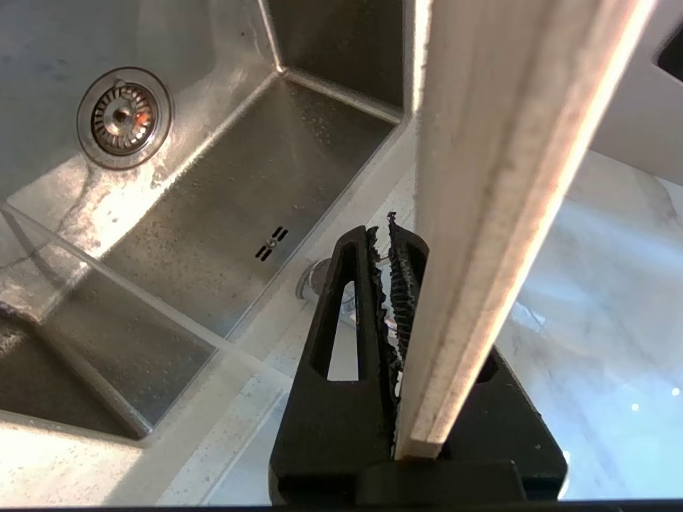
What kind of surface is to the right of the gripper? A white marble-look countertop
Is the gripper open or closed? Closed
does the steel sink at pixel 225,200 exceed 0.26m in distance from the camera Yes.
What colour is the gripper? The gripper is black.
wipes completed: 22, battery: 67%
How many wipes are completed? 22 wipes
